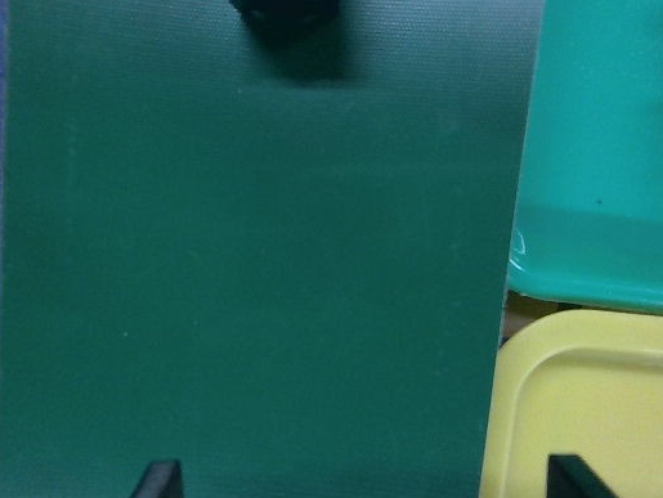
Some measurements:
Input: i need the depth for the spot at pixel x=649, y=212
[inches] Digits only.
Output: 9.5
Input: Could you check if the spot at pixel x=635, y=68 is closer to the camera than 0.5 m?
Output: Yes.
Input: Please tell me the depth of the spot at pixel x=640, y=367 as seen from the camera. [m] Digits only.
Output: 0.249
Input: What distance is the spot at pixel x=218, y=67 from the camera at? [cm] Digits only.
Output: 16.9
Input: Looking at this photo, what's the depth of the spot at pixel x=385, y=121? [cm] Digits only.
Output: 17.1
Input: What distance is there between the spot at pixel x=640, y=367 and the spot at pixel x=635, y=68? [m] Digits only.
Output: 0.120
